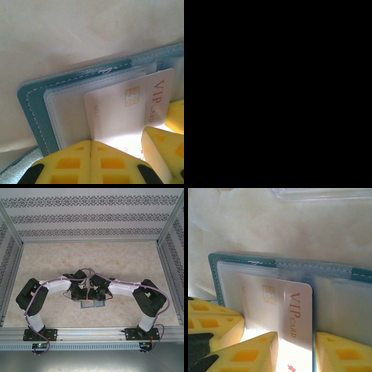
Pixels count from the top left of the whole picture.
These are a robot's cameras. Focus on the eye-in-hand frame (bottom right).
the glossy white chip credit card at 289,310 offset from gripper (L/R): Left 0.5cm
